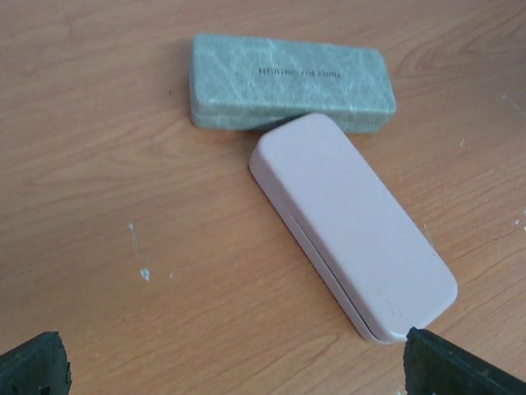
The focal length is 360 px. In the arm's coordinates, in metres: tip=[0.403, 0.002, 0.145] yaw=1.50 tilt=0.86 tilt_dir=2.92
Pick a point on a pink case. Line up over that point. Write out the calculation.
Pink case: pixel (385, 275)
Where the gripper would land: (195, 368)
Error right in the image ≈ 0.116 m
Error up in the image ≈ 0.054 m
Image right, in the arm's axes = (cos(yaw), sin(yaw)) = (cos(1.50), sin(1.50)) = (0.071, 0.997)
Image up, in the arm's axes = (-sin(yaw), cos(yaw)) = (-0.997, 0.071)
Move = error right · image right + error up · image up = 0.116 · (0.071, 0.997) + 0.054 · (-0.997, 0.071) = (-0.046, 0.119) m
New position = tip + move = (0.403, 0.002) + (-0.046, 0.119) = (0.357, 0.121) m
Length of the move = √((-0.046)² + 0.119²) = 0.128 m
Lined up to begin with (within 0.02 m)? 0.128 ≥ 0.02, so no
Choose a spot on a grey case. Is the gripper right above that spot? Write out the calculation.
Grey case: pixel (251, 83)
Where the gripper would land: (195, 368)
Error right in the image ≈ 0.030 m
Error up in the image ≈ 0.194 m
Image right, in the arm's axes = (cos(yaw), sin(yaw)) = (cos(1.50), sin(1.50)) = (0.071, 0.997)
Image up, in the arm's axes = (-sin(yaw), cos(yaw)) = (-0.997, 0.071)
Move = error right · image right + error up · image up = 0.030 · (0.071, 0.997) + 0.194 · (-0.997, 0.071) = (-0.191, 0.044) m
New position = tip + move = (0.403, 0.002) + (-0.191, 0.044) = (0.212, 0.046) m
Length of the move = √((-0.191)² + 0.044²) = 0.196 m
Lined up (within 0.02 m)? 0.196 ≥ 0.02, so no
